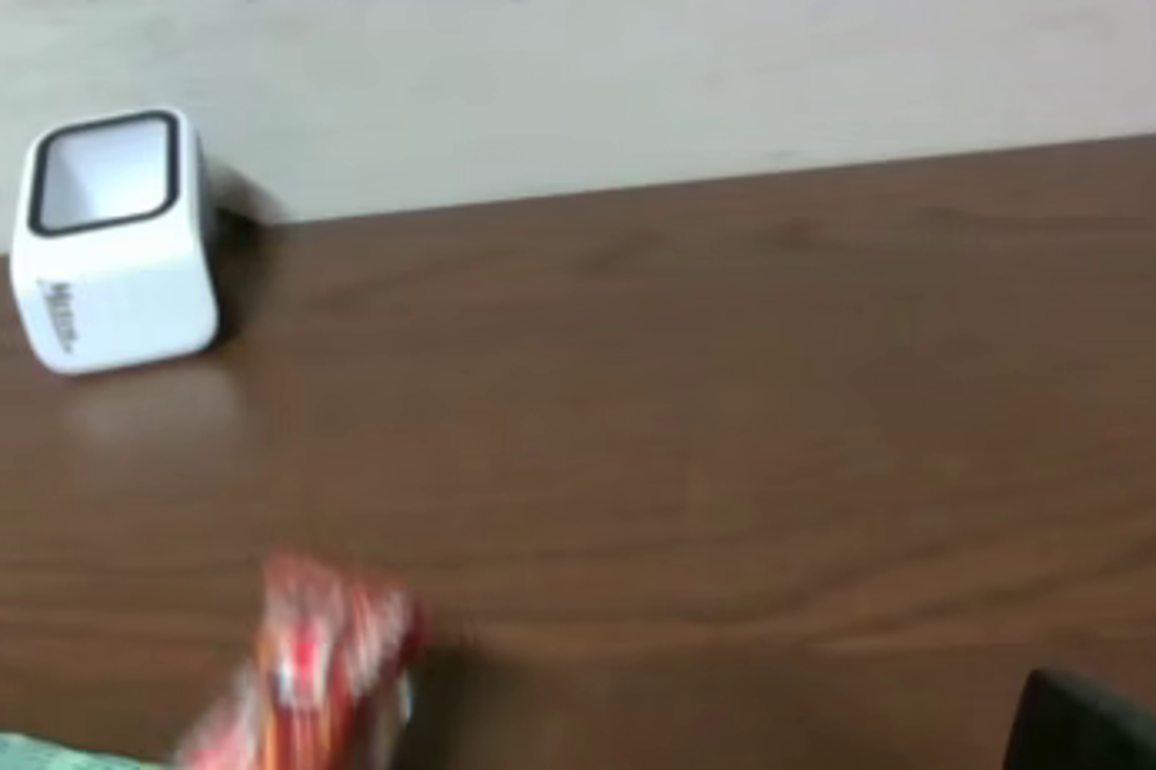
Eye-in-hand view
If the robot kept only the right half of the image, would the white box-shaped barcode scanner still be visible? Answer in JSON. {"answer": "no"}
On which side should I place a label so it stays clear of the white box-shaped barcode scanner, right or left? Answer in JSON. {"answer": "right"}
